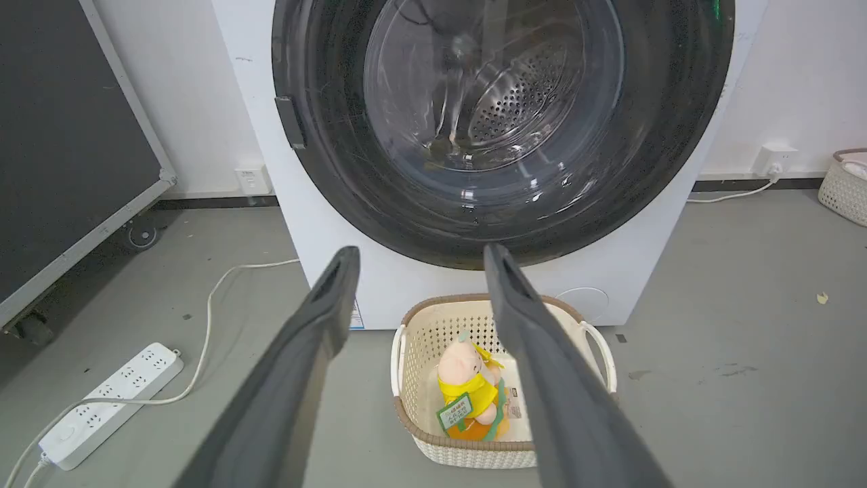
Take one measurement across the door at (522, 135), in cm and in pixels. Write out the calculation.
True size ≈ 47.9 cm
Edges: (287, 135), (702, 135)
Apparent size = 702 - 287 = 415 px
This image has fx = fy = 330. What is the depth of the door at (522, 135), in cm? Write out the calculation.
Depth = focal length × true size / apparent size = 330 × 47.9 / 415 = 38.1 cm
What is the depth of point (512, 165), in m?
0.493
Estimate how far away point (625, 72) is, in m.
0.373
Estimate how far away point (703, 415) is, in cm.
53.0
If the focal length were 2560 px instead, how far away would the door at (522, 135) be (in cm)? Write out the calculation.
Depth = focal length × true size / apparent size = 2560 × 47.9 / 415 = 295.5 cm
